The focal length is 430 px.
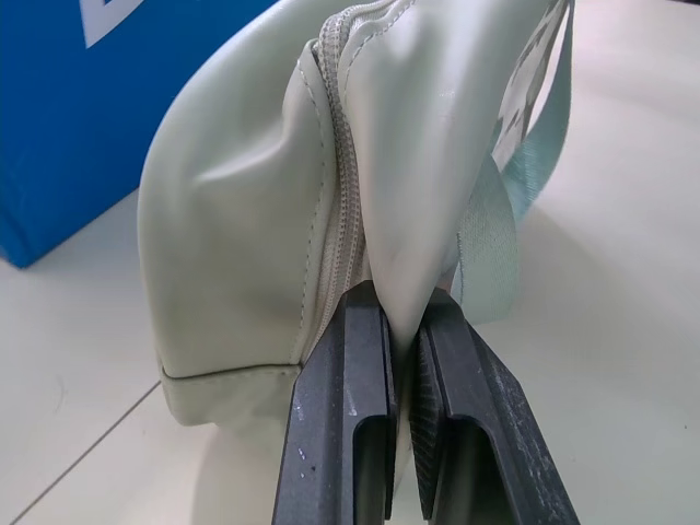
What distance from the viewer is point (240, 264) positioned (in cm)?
10.6

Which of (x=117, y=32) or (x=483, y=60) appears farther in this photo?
(x=117, y=32)

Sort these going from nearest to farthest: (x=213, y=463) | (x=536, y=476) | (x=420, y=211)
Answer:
(x=536, y=476) → (x=420, y=211) → (x=213, y=463)

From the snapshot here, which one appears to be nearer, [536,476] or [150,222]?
[536,476]

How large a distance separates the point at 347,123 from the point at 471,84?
25 millimetres

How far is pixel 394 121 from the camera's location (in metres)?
0.08

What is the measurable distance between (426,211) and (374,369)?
29mm

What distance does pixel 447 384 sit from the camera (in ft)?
0.21

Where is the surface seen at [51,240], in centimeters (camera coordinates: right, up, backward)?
(-18.3, 1.5, -26.1)

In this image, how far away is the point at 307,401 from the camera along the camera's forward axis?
0.205 ft

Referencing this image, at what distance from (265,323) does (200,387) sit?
0.101ft

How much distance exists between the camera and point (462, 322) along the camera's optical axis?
0.07 m

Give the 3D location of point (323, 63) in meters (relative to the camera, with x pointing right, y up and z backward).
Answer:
(-0.006, 0.042, -0.089)

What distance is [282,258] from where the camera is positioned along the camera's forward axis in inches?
4.11

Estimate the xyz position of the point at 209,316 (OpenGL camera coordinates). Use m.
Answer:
(-0.037, -0.014, -0.113)

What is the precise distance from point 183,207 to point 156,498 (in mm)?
146

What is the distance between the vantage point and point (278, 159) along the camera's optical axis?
92 mm

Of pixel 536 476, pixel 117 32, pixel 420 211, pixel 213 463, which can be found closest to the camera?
pixel 536 476

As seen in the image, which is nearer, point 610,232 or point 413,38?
point 413,38

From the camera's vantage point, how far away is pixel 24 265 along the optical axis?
25.7cm

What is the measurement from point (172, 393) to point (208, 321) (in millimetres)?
30

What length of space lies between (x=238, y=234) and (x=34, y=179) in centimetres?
20.5

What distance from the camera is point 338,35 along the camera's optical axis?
88mm
